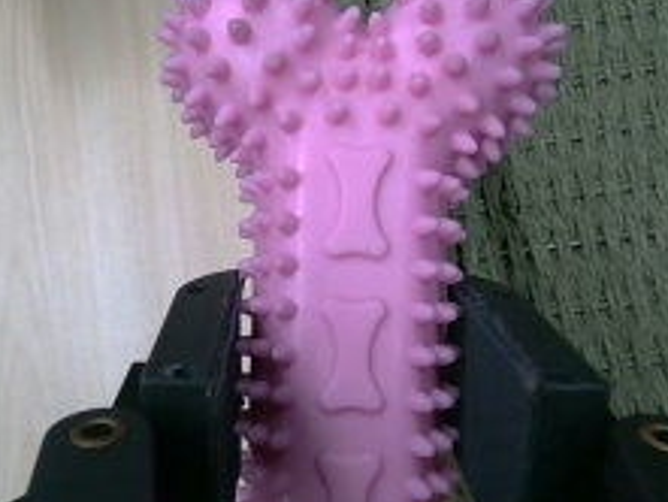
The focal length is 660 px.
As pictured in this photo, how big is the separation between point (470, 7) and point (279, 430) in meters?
0.05

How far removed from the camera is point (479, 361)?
7.9 cm

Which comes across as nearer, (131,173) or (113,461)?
(113,461)

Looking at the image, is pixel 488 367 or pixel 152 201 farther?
pixel 152 201

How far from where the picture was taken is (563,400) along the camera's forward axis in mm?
66

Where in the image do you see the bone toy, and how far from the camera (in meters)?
(358, 261), 0.073 meters

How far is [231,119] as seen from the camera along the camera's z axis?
0.07 meters

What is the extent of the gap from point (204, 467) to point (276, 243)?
26mm

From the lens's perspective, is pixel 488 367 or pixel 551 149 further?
pixel 551 149

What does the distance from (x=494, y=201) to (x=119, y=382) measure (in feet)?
0.58

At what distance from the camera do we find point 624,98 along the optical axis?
0.979ft

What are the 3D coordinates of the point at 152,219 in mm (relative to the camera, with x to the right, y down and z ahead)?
(-84, -14, 297)

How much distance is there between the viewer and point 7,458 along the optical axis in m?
0.27

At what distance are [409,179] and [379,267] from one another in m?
0.01

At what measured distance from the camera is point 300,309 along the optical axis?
74 mm

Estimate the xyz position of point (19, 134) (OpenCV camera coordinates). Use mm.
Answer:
(-155, -57, 313)

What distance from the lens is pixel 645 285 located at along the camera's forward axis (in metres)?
0.28

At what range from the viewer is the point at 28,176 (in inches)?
12.06
